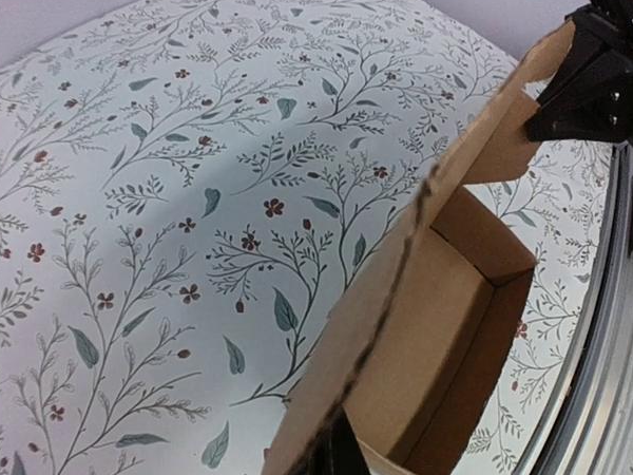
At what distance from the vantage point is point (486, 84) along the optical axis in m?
0.44

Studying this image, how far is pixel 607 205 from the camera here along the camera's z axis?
0.37 metres

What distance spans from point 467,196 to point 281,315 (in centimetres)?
15.4

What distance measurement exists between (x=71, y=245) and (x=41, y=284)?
0.127ft

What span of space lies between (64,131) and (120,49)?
0.483 feet

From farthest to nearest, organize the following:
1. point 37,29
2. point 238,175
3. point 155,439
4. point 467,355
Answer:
point 37,29, point 238,175, point 467,355, point 155,439

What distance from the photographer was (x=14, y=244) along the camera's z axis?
8.76 inches

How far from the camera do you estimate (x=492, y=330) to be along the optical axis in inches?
9.29

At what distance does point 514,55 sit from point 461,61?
0.598ft

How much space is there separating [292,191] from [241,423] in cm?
18.0

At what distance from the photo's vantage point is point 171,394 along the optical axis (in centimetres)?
20.0

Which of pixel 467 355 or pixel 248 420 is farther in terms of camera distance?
pixel 467 355

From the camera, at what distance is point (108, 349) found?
205 millimetres

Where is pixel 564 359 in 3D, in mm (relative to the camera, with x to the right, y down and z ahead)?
(220, 109, 255)

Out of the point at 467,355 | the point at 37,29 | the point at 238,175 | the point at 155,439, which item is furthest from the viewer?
the point at 37,29

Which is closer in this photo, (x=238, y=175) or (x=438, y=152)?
(x=238, y=175)

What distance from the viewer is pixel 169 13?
16.14 inches

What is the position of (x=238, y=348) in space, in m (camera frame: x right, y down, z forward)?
(-0.050, 0.072, 0.223)

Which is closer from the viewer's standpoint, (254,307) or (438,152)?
(254,307)

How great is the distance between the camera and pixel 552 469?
0.675 ft

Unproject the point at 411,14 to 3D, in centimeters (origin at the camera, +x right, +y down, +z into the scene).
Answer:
(16.2, -38.0, 51.9)

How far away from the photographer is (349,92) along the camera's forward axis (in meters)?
0.37

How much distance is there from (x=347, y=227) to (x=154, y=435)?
8.09 inches
